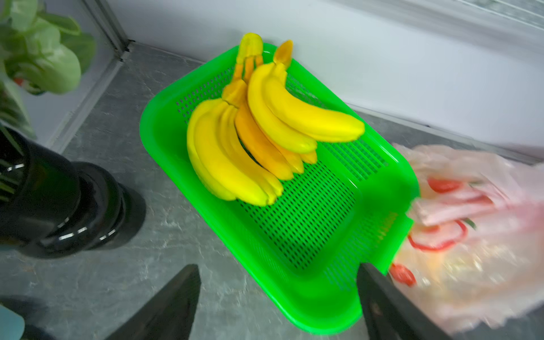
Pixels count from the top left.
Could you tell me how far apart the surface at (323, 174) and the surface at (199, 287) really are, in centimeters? 30.9 centimeters
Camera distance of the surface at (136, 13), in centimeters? 38.5 centimeters
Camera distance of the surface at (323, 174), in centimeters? 37.3 centimeters
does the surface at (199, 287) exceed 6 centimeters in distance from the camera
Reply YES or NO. YES
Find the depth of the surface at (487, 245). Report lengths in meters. 0.239 meters
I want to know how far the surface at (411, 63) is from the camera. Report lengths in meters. 0.359 meters
